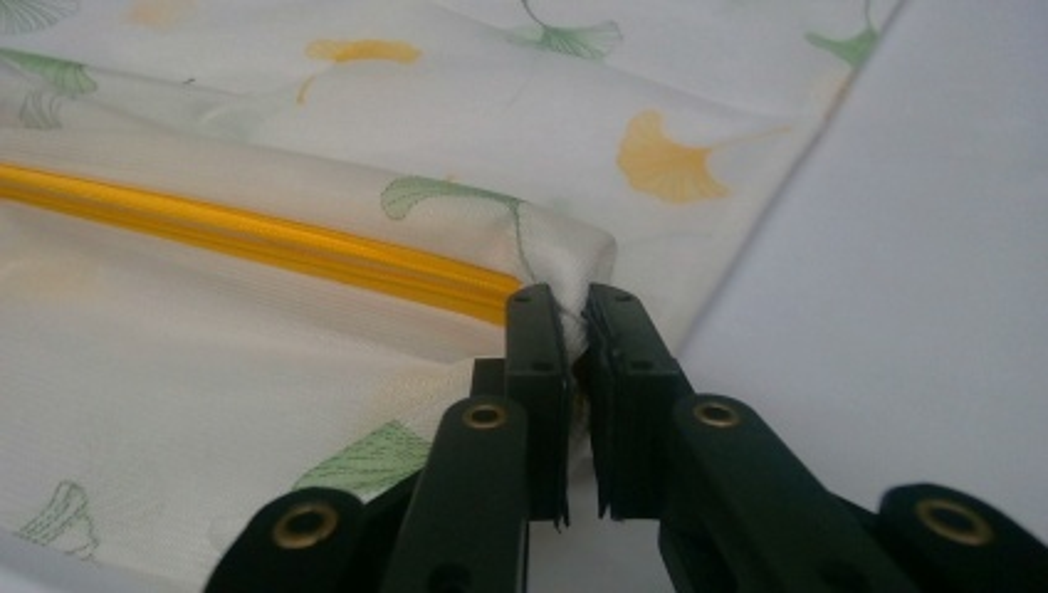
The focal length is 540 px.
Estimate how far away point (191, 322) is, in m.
0.157
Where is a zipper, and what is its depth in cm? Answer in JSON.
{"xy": [248, 233], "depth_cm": 16.5}
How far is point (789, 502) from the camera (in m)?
0.055
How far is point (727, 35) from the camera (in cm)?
24.4
